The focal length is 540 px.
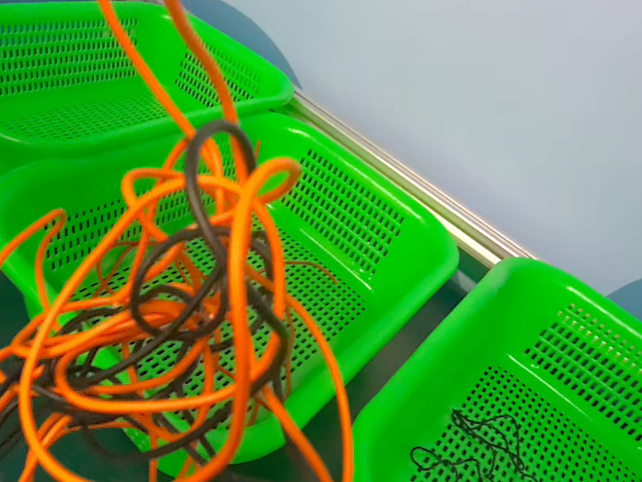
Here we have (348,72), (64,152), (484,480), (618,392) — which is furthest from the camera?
(348,72)

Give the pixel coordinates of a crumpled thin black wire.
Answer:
(485, 478)

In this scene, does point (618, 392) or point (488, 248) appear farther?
point (488, 248)

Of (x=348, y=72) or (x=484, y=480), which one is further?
(x=348, y=72)

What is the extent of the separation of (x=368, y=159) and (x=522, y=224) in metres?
0.182

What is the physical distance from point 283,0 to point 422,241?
0.378 meters

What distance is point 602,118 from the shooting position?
22.73 inches

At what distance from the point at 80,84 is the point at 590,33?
0.568 m

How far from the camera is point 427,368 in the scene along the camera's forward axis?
40.5 centimetres

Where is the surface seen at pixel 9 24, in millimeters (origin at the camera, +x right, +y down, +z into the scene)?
(-346, -223, 563)

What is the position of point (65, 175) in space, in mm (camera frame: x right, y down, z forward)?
(-205, -49, 405)

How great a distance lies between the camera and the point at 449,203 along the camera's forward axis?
637 mm

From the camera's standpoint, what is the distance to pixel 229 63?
0.691 metres

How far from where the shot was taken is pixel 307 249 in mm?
617

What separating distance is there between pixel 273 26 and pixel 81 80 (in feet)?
0.873

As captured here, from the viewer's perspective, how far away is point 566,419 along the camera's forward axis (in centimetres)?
56.2

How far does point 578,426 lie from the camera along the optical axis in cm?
55.9

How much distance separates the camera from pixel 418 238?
0.558 meters
